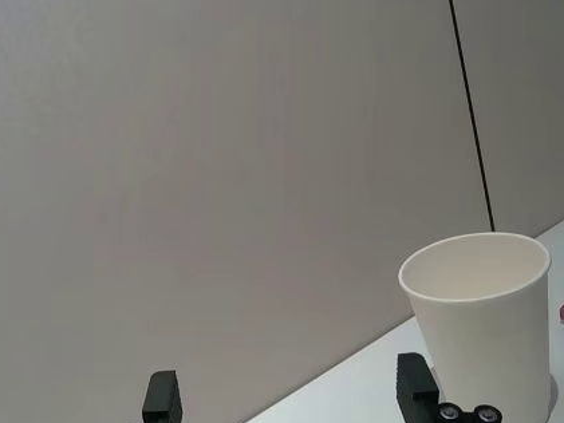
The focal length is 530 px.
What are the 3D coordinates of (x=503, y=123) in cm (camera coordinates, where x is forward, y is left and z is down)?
(51.0, -21.2, -8.4)

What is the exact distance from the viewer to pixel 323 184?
42.0cm

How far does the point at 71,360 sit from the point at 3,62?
0.630 ft

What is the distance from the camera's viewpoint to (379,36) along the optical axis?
42.9 centimetres

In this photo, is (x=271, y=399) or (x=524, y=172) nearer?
(x=271, y=399)

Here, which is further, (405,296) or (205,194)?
(405,296)

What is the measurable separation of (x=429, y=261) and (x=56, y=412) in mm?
266

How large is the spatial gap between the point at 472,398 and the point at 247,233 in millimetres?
185

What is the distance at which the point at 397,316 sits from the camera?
47.2 cm

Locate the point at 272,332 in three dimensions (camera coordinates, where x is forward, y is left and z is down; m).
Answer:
(0.413, 0.007, 0.094)

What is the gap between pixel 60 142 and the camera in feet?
1.06

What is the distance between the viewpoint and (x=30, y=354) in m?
0.33

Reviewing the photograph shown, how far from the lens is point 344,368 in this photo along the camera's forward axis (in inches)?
17.13

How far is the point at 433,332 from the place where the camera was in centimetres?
32.4

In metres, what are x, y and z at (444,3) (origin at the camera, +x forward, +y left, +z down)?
(0.457, -0.140, -0.180)

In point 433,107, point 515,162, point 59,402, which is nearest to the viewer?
point 59,402

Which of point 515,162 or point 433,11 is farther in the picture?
point 515,162

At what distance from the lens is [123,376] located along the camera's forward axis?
0.36 meters

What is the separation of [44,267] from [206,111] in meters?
0.15

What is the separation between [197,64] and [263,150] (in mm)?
77

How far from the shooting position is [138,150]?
1.142ft

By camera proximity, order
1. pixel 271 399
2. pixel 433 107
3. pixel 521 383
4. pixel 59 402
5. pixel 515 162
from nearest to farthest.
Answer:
pixel 521 383
pixel 59 402
pixel 271 399
pixel 433 107
pixel 515 162

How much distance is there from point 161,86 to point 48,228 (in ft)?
0.39
